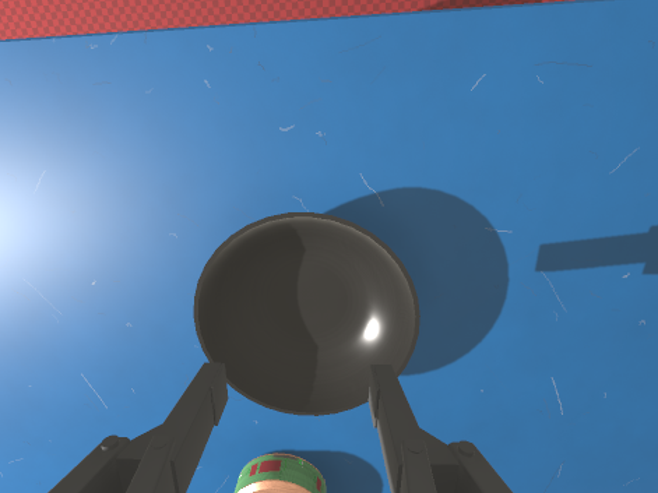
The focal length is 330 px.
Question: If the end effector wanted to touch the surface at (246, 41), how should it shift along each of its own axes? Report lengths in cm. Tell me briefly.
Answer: It needs 3.7 centimeters to the left, 16.2 centimeters up and 11.3 centimeters forward.

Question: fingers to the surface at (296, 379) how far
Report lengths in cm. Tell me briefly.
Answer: About 11.8 centimeters.

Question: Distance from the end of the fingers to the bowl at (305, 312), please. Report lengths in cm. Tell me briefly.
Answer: Distance is 11.2 centimeters.

